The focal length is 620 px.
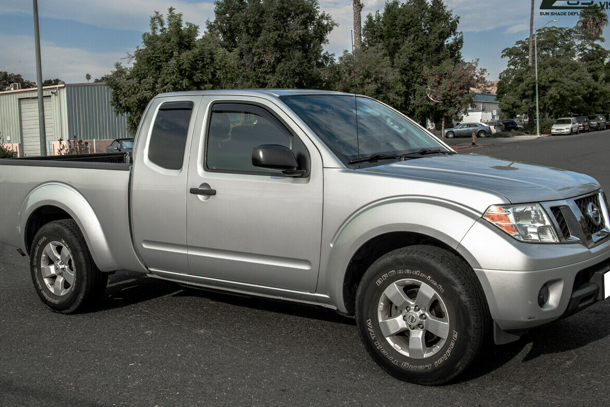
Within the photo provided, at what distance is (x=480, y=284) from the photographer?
3.47 metres

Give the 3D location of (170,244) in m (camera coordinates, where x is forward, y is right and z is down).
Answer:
(4.72, -1.02, 0.31)

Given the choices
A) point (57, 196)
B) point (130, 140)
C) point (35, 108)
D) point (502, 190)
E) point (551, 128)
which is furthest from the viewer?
point (551, 128)

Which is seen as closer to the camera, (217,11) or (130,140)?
(130,140)

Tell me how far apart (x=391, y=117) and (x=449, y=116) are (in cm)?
3677

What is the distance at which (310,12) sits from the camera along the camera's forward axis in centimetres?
3902

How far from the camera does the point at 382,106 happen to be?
5.30m

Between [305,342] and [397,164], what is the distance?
1455 mm

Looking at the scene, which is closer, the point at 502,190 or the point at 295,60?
the point at 502,190

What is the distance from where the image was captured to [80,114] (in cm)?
4266

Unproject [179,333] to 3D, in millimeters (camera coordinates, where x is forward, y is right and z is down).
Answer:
(4794, -971, 1000)

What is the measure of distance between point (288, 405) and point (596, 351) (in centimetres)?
214

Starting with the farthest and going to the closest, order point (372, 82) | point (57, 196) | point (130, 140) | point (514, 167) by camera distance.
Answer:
point (372, 82)
point (130, 140)
point (57, 196)
point (514, 167)

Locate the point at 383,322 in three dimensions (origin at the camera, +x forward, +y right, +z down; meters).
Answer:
(3.74, 0.47, 0.71)

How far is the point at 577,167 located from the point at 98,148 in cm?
3058

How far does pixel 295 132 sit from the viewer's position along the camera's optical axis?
4219mm

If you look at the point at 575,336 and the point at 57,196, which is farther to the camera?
the point at 57,196

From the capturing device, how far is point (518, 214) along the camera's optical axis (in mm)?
3437

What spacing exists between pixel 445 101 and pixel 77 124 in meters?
24.6

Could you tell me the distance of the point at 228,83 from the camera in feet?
94.7

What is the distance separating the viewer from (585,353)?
4.12 m

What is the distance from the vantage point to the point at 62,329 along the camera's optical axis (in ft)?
16.3

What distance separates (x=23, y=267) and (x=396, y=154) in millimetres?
5128
